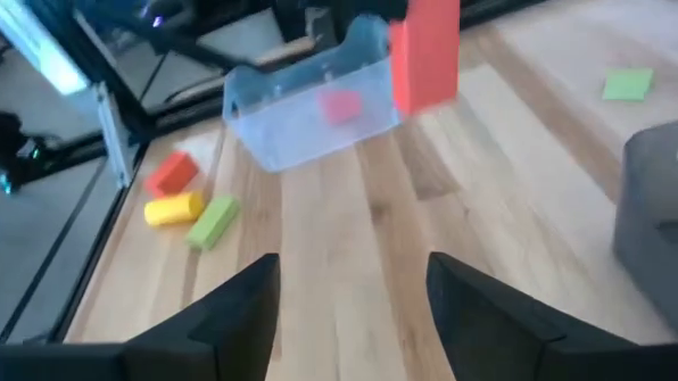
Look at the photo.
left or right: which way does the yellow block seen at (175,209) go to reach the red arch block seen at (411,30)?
right
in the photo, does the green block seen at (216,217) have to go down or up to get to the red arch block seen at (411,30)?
up
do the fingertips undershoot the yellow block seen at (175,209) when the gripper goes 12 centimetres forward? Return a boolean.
true
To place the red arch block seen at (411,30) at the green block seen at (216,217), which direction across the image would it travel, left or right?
left
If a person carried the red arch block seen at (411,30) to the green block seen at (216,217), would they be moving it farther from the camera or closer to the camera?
farther
